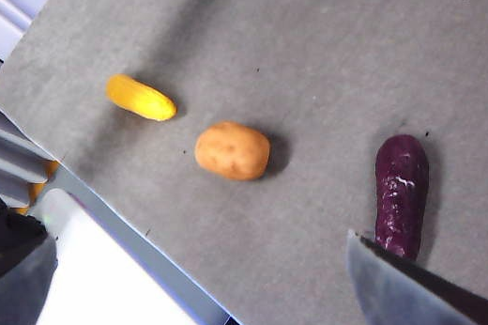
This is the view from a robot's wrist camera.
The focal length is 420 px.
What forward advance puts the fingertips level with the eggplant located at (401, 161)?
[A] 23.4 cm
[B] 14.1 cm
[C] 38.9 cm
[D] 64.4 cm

A

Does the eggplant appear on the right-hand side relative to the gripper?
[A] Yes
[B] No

A

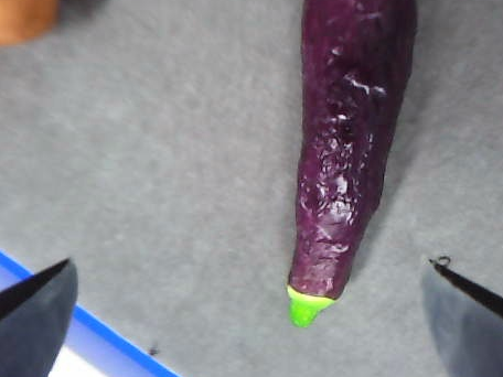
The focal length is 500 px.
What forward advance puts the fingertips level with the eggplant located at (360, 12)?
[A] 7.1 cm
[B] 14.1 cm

A

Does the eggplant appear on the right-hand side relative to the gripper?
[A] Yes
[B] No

A

